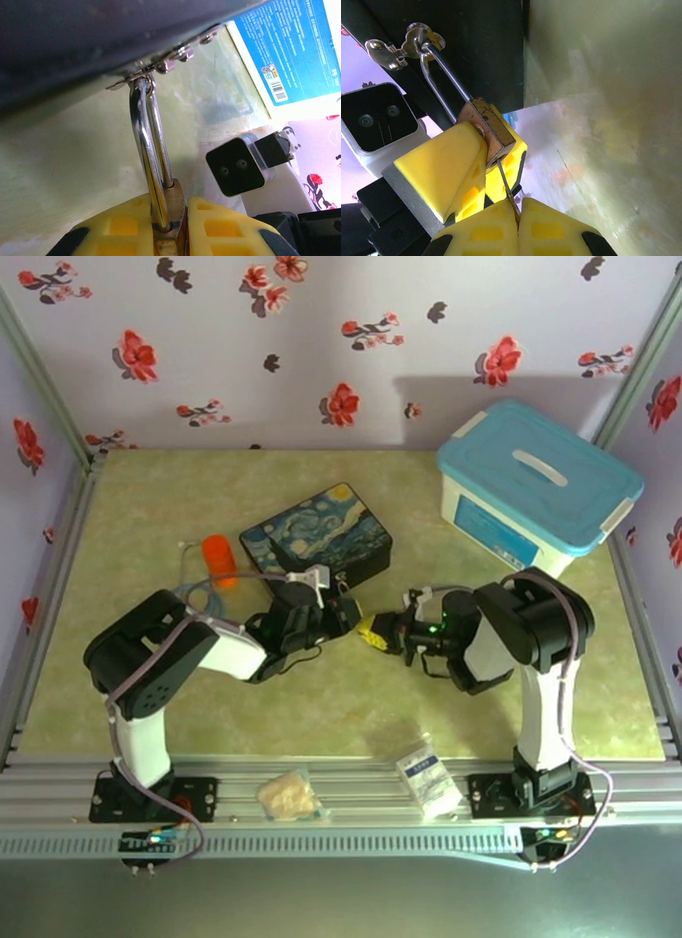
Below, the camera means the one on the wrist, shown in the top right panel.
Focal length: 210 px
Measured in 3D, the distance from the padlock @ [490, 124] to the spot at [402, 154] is 0.10 m.
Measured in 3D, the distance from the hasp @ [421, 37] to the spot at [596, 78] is 0.08 m.
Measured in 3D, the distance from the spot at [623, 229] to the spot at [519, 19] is 0.11 m.
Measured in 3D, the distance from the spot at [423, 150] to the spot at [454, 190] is 0.02 m.
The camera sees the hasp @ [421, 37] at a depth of 0.10 m.
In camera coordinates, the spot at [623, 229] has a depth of 0.08 m.
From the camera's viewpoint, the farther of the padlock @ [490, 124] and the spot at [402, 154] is the spot at [402, 154].
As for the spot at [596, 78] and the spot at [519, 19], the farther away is the spot at [519, 19].
